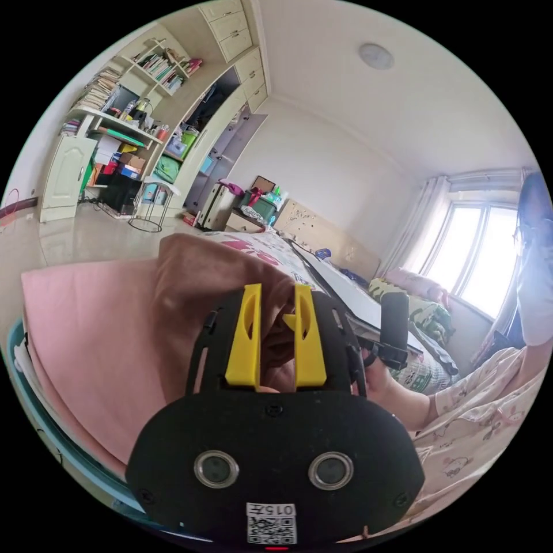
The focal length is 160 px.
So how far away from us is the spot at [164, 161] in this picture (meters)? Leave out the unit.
1.40
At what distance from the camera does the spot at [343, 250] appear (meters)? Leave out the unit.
2.94
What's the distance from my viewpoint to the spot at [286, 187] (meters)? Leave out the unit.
2.61
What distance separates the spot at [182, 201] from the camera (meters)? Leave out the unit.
2.19
